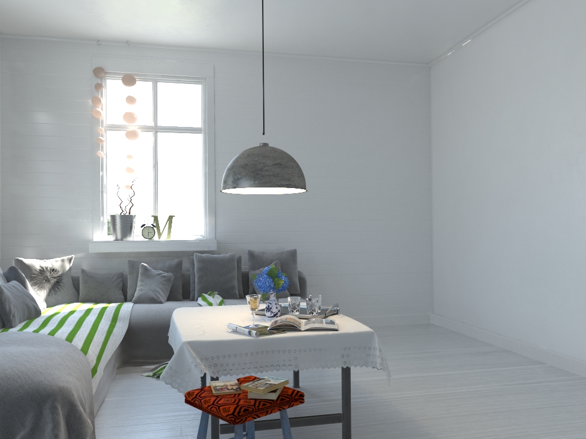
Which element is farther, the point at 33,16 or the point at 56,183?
the point at 56,183

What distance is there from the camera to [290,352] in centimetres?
284

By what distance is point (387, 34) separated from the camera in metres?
6.09

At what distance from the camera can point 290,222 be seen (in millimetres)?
6769

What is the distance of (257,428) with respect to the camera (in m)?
2.86

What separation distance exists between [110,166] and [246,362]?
436 centimetres

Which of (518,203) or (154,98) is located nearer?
(518,203)

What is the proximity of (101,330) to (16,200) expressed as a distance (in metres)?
2.58

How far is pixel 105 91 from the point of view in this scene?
20.7 feet

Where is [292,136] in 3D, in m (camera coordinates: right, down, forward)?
(0.00, -1.23, 6.79)

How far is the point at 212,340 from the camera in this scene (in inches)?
109

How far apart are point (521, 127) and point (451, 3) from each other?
1491mm

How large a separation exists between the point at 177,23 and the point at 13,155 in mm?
2502

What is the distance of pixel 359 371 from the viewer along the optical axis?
15.5ft

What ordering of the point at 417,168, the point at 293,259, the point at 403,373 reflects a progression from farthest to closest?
1. the point at 417,168
2. the point at 293,259
3. the point at 403,373

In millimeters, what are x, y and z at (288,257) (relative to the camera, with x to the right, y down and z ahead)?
(-53, 358, 6302)

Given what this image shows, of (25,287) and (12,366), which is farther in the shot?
(25,287)

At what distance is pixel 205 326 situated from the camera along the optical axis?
3.24 meters

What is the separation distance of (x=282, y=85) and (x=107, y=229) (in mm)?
2932

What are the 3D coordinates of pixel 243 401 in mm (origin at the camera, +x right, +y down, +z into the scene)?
(-219, 764, 2240)

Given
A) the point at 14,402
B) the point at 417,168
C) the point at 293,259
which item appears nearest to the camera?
the point at 14,402

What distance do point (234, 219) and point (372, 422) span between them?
3687 mm

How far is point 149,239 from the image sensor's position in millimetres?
6232
